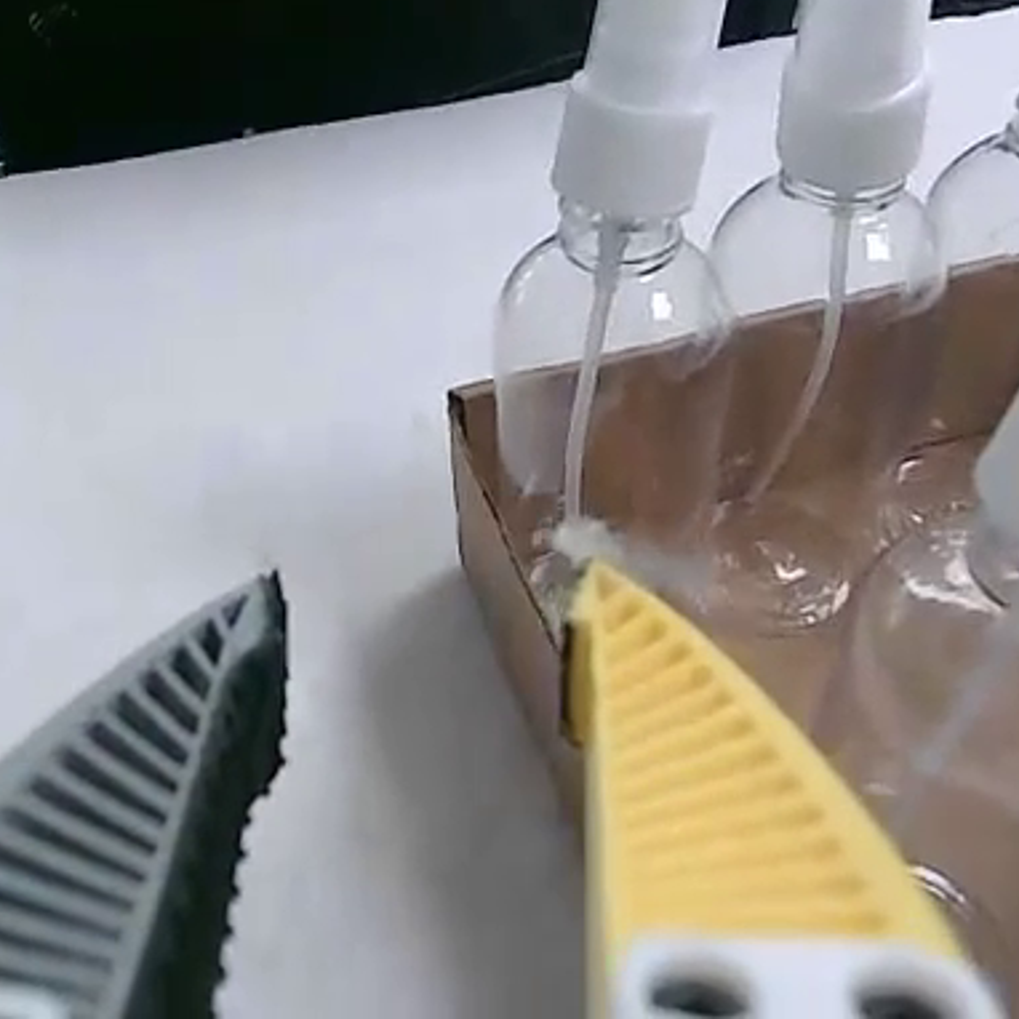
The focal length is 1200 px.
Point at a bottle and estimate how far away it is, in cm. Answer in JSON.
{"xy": [830, 233], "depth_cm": 20.4}
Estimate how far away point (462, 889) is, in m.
0.22
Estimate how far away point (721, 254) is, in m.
0.22
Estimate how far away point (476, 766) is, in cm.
24.1
